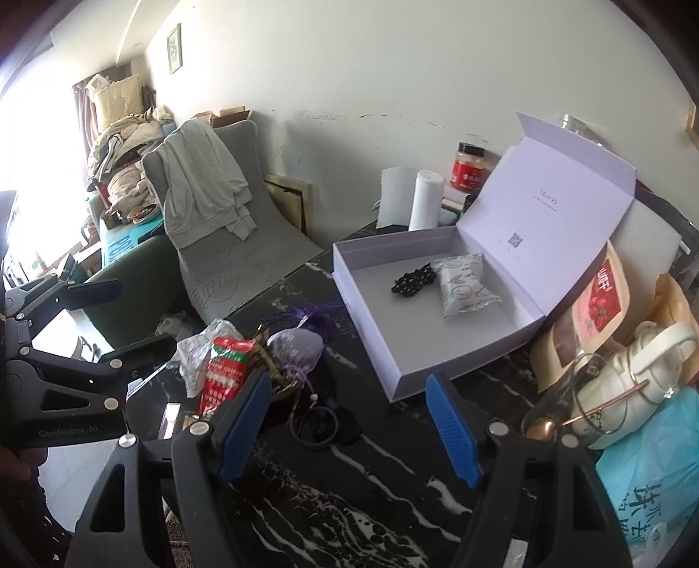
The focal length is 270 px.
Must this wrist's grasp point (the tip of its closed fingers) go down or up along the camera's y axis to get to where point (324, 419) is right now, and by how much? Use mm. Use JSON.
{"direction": "down", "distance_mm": 80}

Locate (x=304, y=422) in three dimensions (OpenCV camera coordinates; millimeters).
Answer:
(-44, 123, 254)

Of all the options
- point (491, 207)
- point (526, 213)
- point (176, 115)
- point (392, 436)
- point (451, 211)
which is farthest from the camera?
point (176, 115)

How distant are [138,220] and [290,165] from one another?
1.23m

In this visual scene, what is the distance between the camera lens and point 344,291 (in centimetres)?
37.8

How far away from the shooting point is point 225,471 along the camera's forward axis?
0.06 meters

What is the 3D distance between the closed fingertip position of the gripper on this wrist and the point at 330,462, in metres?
0.16

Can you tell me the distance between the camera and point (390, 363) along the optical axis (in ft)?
0.83

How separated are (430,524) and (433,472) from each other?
2.28 inches

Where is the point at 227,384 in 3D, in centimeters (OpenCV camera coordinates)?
(-12.0, 8.2, 23.9)

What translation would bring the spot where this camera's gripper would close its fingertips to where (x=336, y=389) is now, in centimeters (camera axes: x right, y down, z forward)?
(-1.4, 6.0, 15.7)

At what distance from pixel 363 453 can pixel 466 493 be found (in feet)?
0.39

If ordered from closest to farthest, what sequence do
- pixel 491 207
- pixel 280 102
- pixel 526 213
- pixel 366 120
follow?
pixel 526 213 < pixel 491 207 < pixel 366 120 < pixel 280 102

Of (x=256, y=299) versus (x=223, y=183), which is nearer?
(x=256, y=299)

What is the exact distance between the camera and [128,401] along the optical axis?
0.26m

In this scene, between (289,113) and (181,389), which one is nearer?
(181,389)

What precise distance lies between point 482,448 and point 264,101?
120.1 centimetres

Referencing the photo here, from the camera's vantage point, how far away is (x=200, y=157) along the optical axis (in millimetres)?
715

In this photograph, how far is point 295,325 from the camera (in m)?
0.35

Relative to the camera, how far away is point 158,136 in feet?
4.79

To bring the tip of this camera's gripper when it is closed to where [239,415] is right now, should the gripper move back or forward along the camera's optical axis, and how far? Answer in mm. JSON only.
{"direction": "back", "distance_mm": 47}

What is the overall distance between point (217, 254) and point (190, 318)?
302 mm

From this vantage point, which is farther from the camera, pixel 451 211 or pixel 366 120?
pixel 366 120

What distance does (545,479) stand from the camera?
5.4cm

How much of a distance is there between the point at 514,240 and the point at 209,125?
1011mm

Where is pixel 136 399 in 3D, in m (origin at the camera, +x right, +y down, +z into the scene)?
(-0.286, 0.132, 0.261)

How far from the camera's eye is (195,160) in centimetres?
70.8
